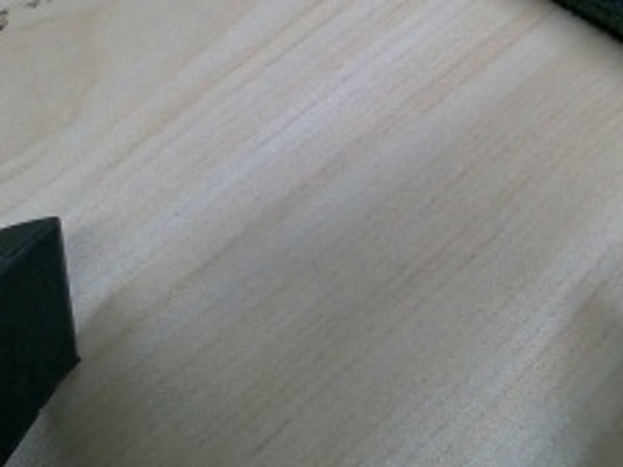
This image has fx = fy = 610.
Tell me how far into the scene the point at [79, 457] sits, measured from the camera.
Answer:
About 0.092 meters.
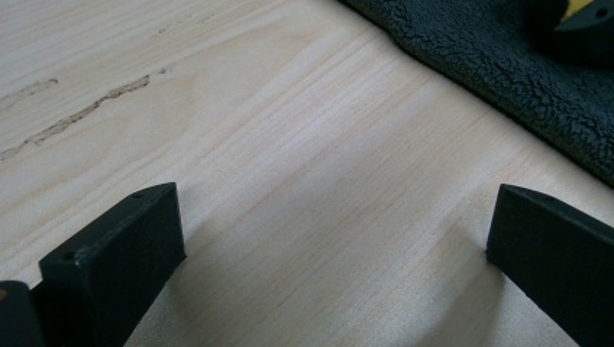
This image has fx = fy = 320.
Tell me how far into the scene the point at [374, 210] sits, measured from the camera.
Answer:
About 0.103 meters.
